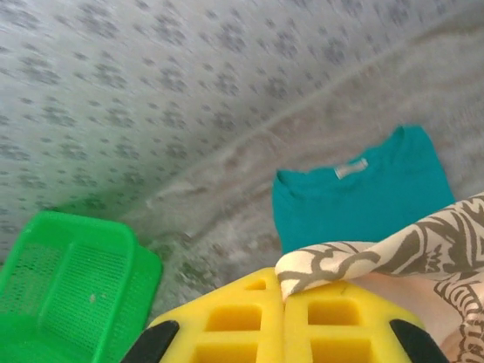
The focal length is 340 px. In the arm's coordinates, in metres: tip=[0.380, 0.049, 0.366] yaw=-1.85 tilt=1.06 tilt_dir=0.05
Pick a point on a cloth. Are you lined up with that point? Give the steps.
Cloth: pixel (473, 266)
Spot straight below the gripper: (452, 329)
Gap right in the picture ≈ 0.045 m
Gap up in the picture ≈ 0.006 m
Picture right, in the arm's axes = (cos(yaw), sin(yaw)) = (cos(-1.85), sin(-1.85)) = (-0.276, -0.961)
Picture up, in the arm's axes = (-sin(yaw), cos(yaw)) = (0.961, -0.276)
Move = gap right × picture right + gap up × picture up = 0.045 × (-0.276, -0.961) + 0.006 × (0.961, -0.276) = (-0.007, -0.045) m
Target = tip + move = (0.380, 0.049) + (-0.007, -0.045) = (0.373, 0.004) m
Length of the move = √((-0.007)² + (-0.045)²) = 0.046 m
Lined up (within 0.02 m)? 0.046 ≥ 0.02, so no
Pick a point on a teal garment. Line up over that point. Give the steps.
Teal garment: pixel (364, 199)
Spot straight below the gripper: (452, 329)
Gap right in the picture ≈ -0.062 m
Gap up in the picture ≈ 0.148 m
Picture right, in the arm's axes = (cos(yaw), sin(yaw)) = (cos(-1.85), sin(-1.85)) = (-0.276, -0.961)
Picture up, in the arm's axes = (-sin(yaw), cos(yaw)) = (0.961, -0.276)
Move = gap right × picture right + gap up × picture up = -0.062 × (-0.276, -0.961) + 0.148 × (0.961, -0.276) = (0.159, 0.019) m
Target = tip + move = (0.380, 0.049) + (0.159, 0.019) = (0.539, 0.068) m
Length of the move = √(0.159² + 0.019²) = 0.160 m
Lined up before the move (within 0.02 m)? 0.160 ≥ 0.02, so no
